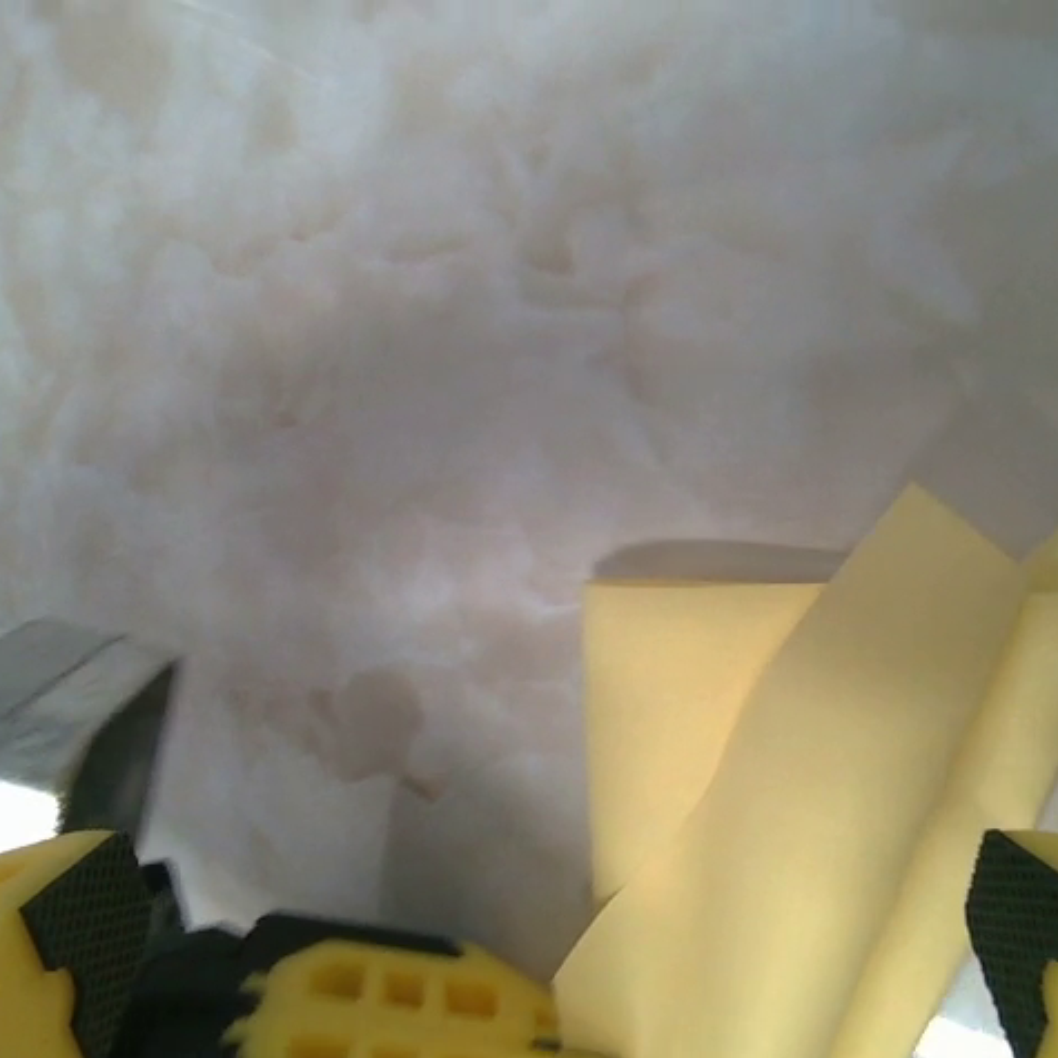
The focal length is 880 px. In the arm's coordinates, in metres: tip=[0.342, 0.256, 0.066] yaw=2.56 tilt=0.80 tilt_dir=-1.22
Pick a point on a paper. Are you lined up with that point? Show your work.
Paper: pixel (809, 751)
Going straight down, the gripper lands at: (763, 779)
Gap right in the image ≈ 0.008 m
Gap up in the image ≈ 0.005 m
Image right, in the arm's axes = (cos(yaw), sin(yaw)) = (cos(2.56), sin(2.56)) = (-0.836, 0.549)
Image up, in the arm's axes = (-sin(yaw), cos(yaw)) = (-0.549, -0.836)
Move = gap right × image right + gap up × image up = 0.008 × (-0.836, 0.549) + 0.005 × (-0.549, -0.836) = (-0.009, 0.000) m
New position = tip + move = (0.342, 0.256) + (-0.009, 0.000) = (0.333, 0.256) m
Distance to move = √((-0.009)² + 0.000²) = 0.009 m
Lined up (within 0.02 m)? 0.009 < 0.02, so yes
